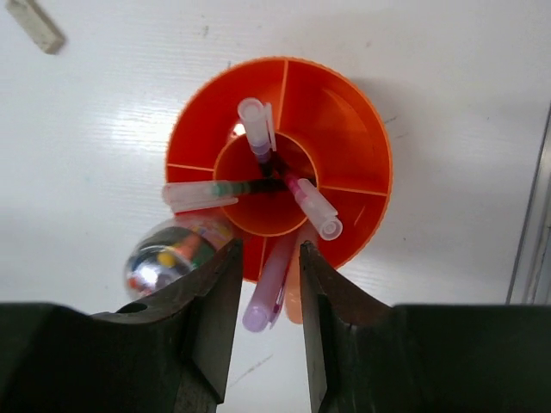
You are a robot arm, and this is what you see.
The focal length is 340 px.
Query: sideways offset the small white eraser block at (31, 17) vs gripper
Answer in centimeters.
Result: left by 22.9 cm
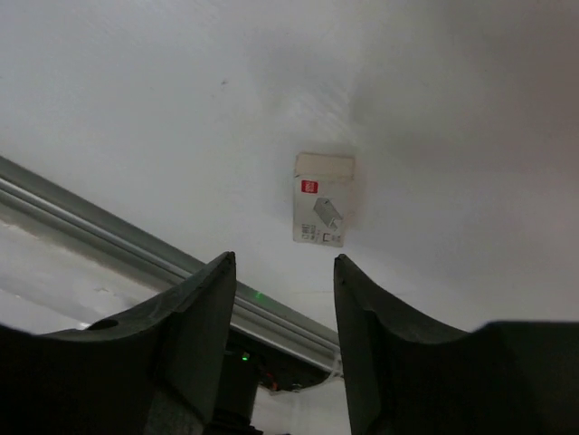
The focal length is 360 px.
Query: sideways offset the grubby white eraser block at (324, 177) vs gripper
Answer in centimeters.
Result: right by 1.9 cm
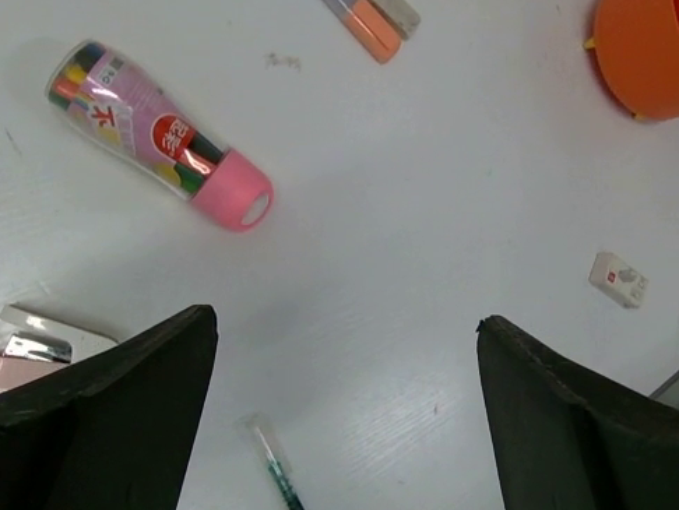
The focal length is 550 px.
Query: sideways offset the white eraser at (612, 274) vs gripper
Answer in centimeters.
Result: right by 22.5 cm
